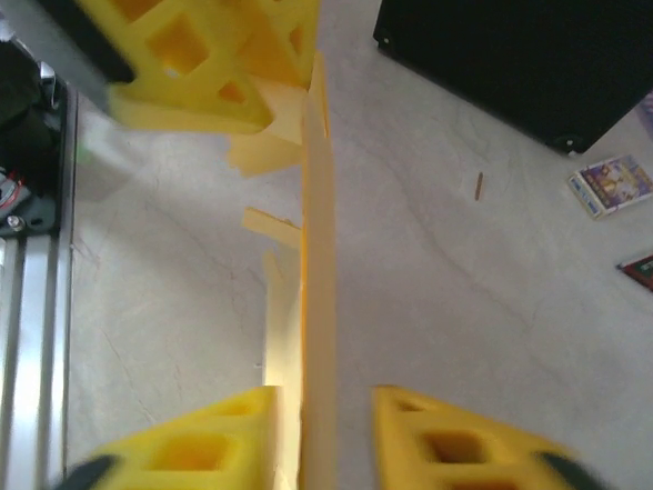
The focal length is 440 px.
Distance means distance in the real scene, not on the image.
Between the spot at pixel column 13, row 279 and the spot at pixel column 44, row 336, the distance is 6.7 centimetres.
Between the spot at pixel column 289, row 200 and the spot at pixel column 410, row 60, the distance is 25.2 centimetres.
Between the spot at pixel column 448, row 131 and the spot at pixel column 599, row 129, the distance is 16.1 centimetres.
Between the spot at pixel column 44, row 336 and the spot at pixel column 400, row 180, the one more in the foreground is the spot at pixel column 44, row 336.
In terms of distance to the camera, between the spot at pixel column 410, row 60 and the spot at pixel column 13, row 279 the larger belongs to the spot at pixel column 410, row 60.
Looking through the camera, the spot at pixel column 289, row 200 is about 47.0 centimetres away.
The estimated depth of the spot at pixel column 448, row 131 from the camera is 53.7 centimetres.
